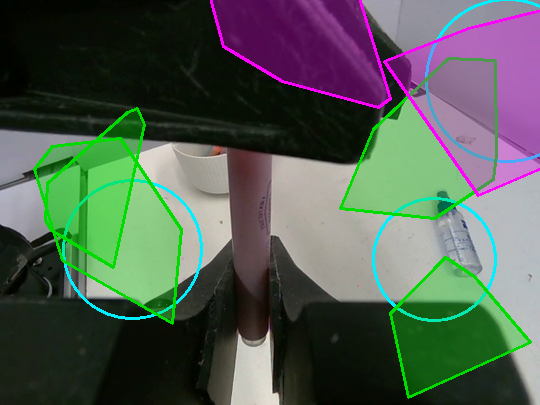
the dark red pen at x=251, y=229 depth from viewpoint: 98 mm.
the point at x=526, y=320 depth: 361 mm.
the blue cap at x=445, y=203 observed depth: 453 mm.
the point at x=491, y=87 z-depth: 578 mm.
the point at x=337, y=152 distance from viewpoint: 53 mm.
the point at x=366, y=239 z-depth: 458 mm.
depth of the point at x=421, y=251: 436 mm.
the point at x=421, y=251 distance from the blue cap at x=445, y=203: 78 mm.
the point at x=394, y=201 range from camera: 497 mm.
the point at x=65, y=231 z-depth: 488 mm.
